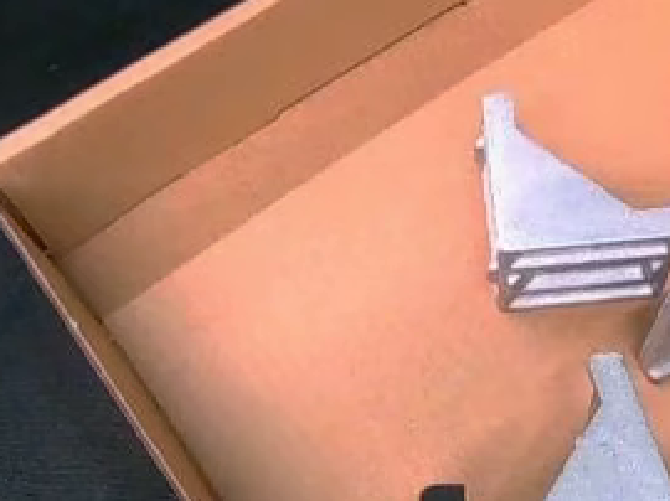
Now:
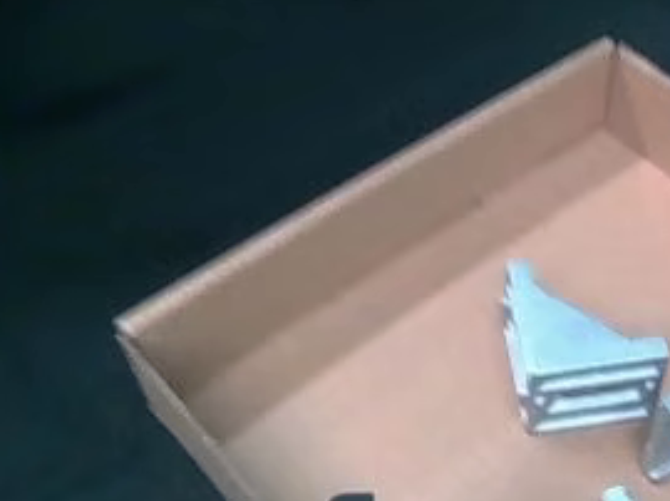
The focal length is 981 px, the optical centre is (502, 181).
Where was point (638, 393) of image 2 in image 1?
[641, 271]
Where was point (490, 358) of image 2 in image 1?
[459, 206]
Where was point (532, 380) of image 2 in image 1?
[502, 255]
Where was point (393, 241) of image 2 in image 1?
[345, 52]
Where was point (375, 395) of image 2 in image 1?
[311, 251]
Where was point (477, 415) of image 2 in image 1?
[437, 282]
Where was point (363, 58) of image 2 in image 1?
out of view
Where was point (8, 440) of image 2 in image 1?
out of view
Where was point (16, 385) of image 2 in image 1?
out of view
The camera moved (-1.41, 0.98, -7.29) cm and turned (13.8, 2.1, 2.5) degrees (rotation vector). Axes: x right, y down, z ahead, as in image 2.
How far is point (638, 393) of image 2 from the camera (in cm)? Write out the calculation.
Match in image 1: (641, 271)
Lens distortion: small
Without the rotation = (641, 271) rotated by (-13.8, -2.1, -2.5) degrees = (620, 513)
Disparity in y = 513 - 393 = 120 px
Pixels from centre = 513 - 181 = 332 px
Depth = (focal length × move down - pixels from centre × move ahead) / disparity = (981 × 0.98 - 332 × (-7.29)) / 120 = (961.38 - (-2420.28)) / 120 = 3381.66 / 120 = 28.2 cm
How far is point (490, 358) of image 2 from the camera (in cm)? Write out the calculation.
Match in image 1: (459, 206)
Lens distortion: small
Without the rotation = (459, 206) rotated by (-13.8, -2.1, -2.5) degrees = (427, 452)
Disparity in y = 452 - 358 = 94 px
Pixels from centre = 452 - 181 = 271 px
Depth = (focal length × move down - pixels from centre × move ahead) / disparity = (981 × 0.98 - 271 × (-7.29)) / 94 = (961.38 - (-1975.59)) / 94 = 2936.97 / 94 = 31.2 cm
